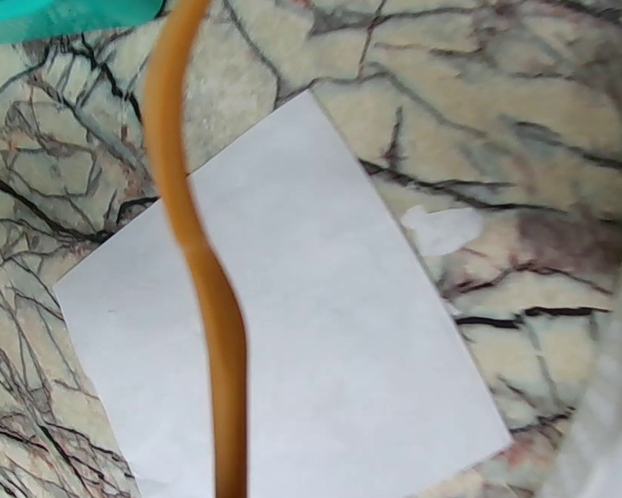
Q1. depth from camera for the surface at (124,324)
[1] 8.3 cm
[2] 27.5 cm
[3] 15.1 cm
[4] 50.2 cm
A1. 2

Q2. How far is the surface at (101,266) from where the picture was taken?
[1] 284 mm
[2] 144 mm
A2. 1

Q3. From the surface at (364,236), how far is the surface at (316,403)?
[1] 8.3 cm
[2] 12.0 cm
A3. 1

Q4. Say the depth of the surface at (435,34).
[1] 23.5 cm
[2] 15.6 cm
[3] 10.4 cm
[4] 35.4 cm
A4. 1

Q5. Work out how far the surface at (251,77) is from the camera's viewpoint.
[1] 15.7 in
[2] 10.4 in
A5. 2

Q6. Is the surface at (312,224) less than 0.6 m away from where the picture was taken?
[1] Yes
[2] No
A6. 1

